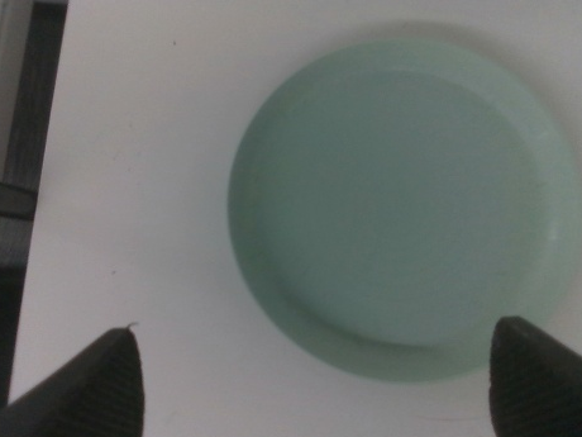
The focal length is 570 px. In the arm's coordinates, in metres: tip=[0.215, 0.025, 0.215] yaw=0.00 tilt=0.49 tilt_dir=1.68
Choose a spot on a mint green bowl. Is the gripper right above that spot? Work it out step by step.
Mint green bowl: at (406, 198)
Spot straight below the gripper: (332, 308)
Gap right in the image ≈ 0.043 m
Gap up in the image ≈ 0.059 m
Image right, in the arm's axes = (cos(yaw), sin(yaw)) = (cos(0.00), sin(0.00)) = (1.000, 0.000)
Image up, in the arm's axes = (-sin(yaw), cos(yaw)) = (0.000, 1.000)
Move = gap right × image right + gap up × image up = 0.043 × (1.000, 0.000) + 0.059 × (0.000, 1.000) = (0.043, 0.059) m
Target = tip + move = (0.215, 0.025) + (0.043, 0.059) = (0.258, 0.084) m
Length of the move = √(0.043² + 0.059²) = 0.073 m
Lined up (within 0.02 m)? 0.073 ≥ 0.02, so no
